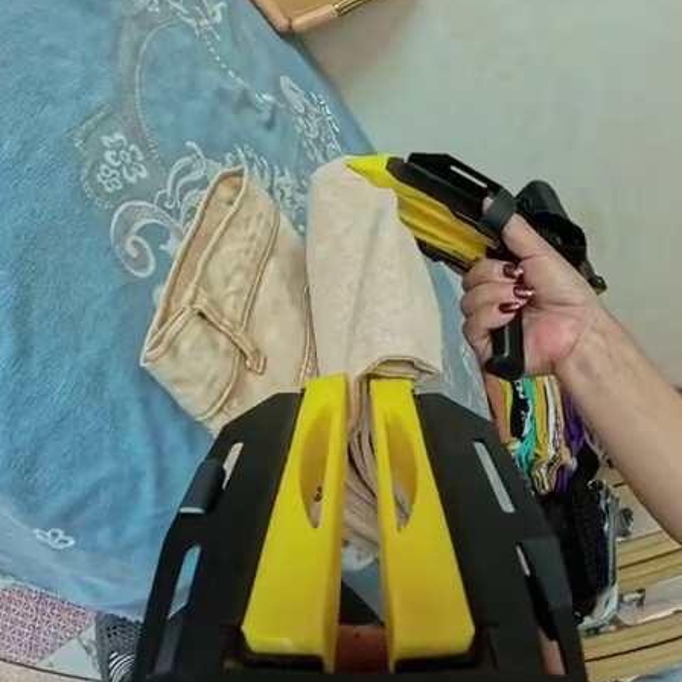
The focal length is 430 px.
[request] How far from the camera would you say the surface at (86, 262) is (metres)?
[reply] 0.221 m.
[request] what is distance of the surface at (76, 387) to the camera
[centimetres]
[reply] 18.6 cm.
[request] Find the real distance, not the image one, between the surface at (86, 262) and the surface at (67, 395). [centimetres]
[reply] 8.1 cm.
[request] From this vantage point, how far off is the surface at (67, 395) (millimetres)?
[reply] 182 mm.
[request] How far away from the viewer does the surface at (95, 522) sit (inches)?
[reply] 7.8 in.
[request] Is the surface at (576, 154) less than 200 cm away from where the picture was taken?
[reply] Yes.
